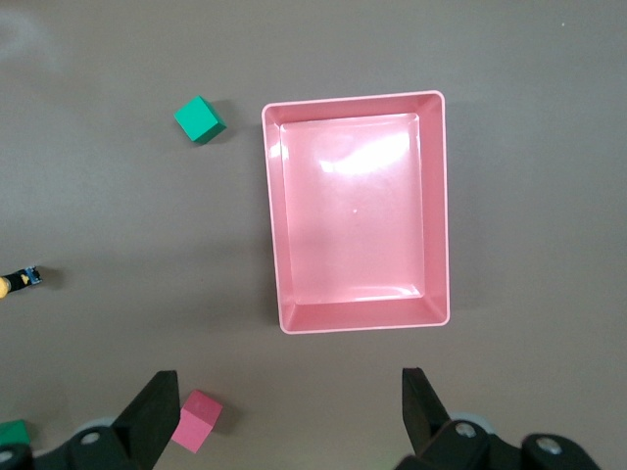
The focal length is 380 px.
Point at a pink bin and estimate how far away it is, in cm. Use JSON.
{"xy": [438, 210], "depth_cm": 54.2}
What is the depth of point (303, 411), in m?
0.672
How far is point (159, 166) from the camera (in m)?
0.618
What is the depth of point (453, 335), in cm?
63.9
